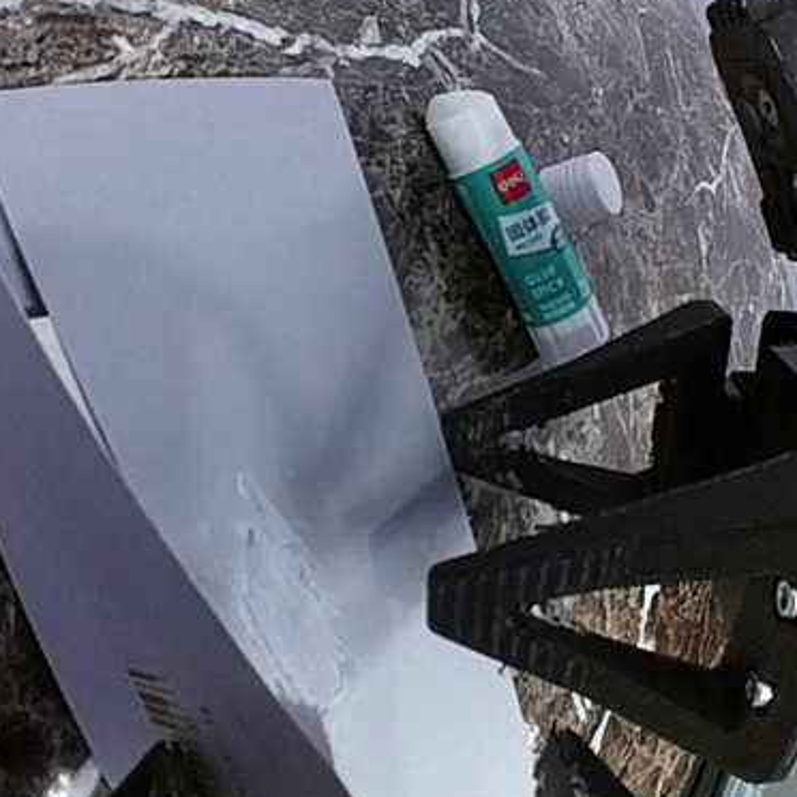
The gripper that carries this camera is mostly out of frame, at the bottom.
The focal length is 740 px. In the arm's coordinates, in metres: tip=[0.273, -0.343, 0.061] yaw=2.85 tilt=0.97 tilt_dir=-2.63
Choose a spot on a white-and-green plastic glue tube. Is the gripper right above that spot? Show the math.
White-and-green plastic glue tube: pixel (493, 176)
Going straight down, the gripper lands at: (184, 713)
Gap right in the image ~ 0.079 m
Gap up in the image ~ 0.128 m
Image right, in the arm's axes = (cos(yaw), sin(yaw)) = (cos(2.85), sin(2.85)) = (-0.958, 0.287)
Image up, in the arm's axes = (-sin(yaw), cos(yaw)) = (-0.287, -0.958)
Move = gap right * image right + gap up * image up = 0.079 * (-0.958, 0.287) + 0.128 * (-0.287, -0.958) = (-0.112, -0.100) m
Target = tip + move = (0.273, -0.343) + (-0.112, -0.100) = (0.161, -0.443) m
Distance to move = sqrt((-0.112)**2 + (-0.100)**2) = 0.150 m
Lined up (within 0.02 m)? 0.150 >= 0.02, so no
